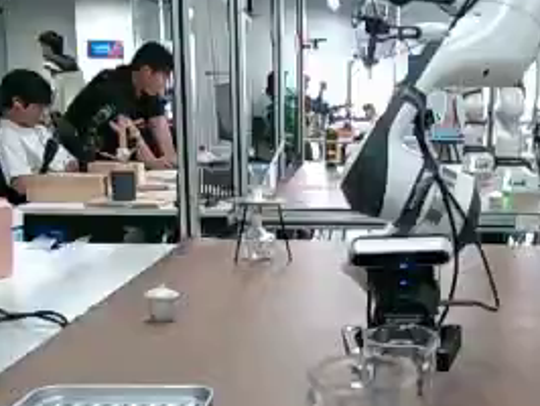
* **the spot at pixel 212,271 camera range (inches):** 62
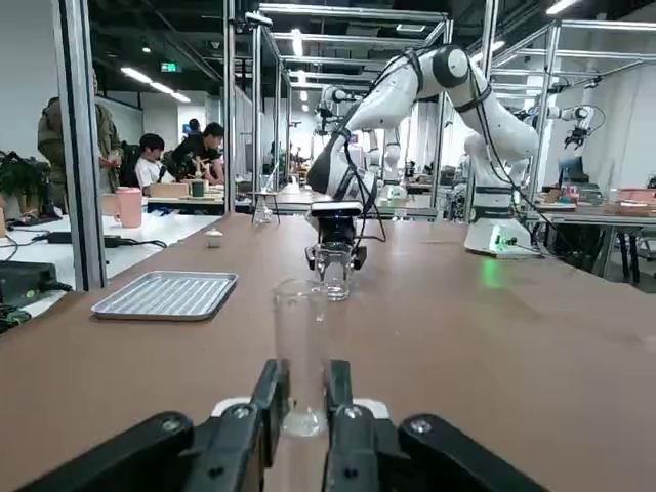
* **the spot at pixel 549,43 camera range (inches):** 103
